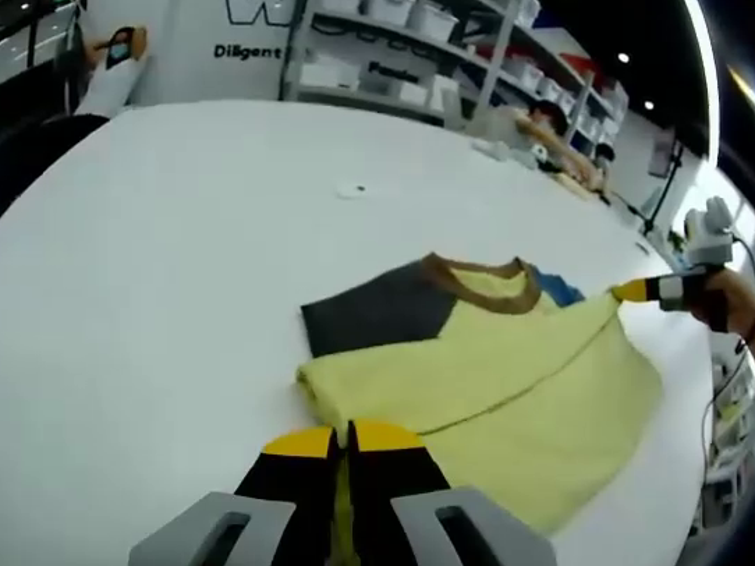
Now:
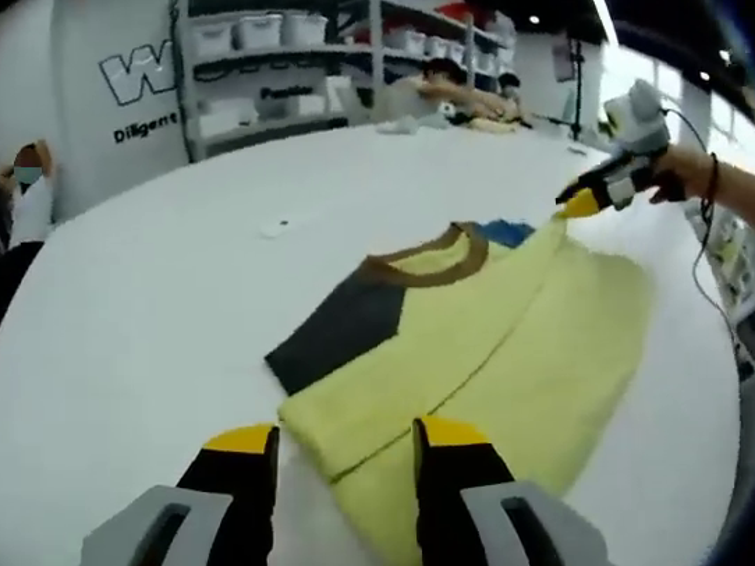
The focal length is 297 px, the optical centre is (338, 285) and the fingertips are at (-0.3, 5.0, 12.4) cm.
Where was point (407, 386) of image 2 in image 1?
[430, 393]
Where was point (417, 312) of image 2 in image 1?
[460, 326]
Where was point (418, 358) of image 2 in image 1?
[449, 371]
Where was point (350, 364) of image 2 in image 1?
[385, 348]
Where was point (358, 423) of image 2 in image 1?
[373, 411]
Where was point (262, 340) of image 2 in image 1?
[304, 290]
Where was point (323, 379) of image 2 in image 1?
[354, 352]
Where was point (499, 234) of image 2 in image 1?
[552, 289]
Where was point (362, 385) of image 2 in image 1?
[390, 374]
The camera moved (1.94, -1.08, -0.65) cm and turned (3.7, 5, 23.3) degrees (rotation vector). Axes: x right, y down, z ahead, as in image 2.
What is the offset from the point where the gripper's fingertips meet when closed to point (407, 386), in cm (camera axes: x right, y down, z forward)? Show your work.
Same point in image 1: (430, 393)
Lens distortion: too large to triangulate
Depth by eye ≈ 15.4 cm
Right of the camera ≈ 3.8 cm
Down from the camera ≈ 5.6 cm
From the fingertips = (right, down, depth) - fingertips = (3.8, 5.6, 15.4) - (-0.3, 5.0, 12.4) = (4.1, 0.6, 3.0) cm
Between the fingers? no
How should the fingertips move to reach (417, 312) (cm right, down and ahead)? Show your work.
Same point in image 1: (460, 326)
Lens distortion: too large to triangulate
Depth by eye ≈ 20.5 cm
Right of the camera = (x - centre x) * depth / focal length = (417 - 338) * 20.5 / 297 = 5.5 cm
Down from the camera = (y - centre y) * depth / focal length = (312 - 285) * 20.5 / 297 = 1.9 cm
From the fingertips = (right, down, depth) - fingertips = (5.5, 1.9, 20.5) - (-0.3, 5.0, 12.4) = (5.8, -3.1, 8.1) cm
Between the fingers? no
